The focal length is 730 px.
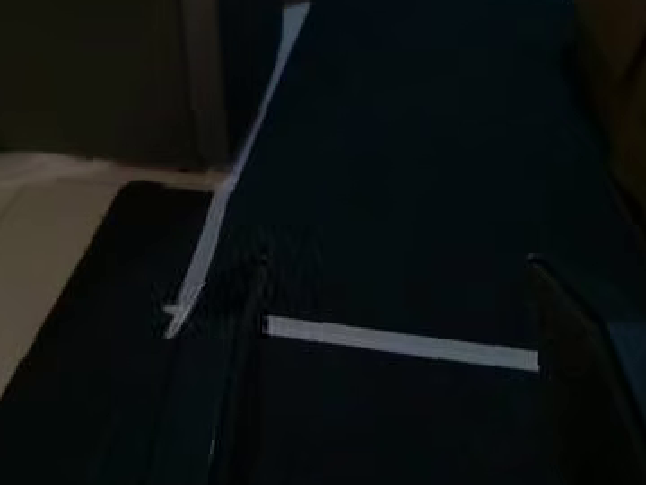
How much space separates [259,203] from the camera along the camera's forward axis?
47.56 inches

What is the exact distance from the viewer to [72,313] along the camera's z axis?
1039 mm

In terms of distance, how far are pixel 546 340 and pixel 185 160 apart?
1193 millimetres

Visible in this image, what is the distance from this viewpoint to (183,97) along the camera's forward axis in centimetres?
116.5

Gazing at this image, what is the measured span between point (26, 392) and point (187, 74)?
0.516 metres

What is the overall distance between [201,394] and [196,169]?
121.9 cm

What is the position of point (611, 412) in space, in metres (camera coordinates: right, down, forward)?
(0.031, 0.018, 0.079)

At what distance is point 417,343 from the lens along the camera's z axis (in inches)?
39.65

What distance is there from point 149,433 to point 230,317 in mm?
23

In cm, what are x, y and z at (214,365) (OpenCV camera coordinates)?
(-1.2, 1.3, 7.9)

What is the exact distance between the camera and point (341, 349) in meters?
0.998

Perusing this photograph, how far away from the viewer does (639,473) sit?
0.079 meters

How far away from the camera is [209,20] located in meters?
1.061

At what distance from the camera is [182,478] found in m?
0.066

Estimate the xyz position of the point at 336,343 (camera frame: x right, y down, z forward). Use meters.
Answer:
(0.018, 0.136, 1.004)

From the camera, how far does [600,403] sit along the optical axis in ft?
0.264
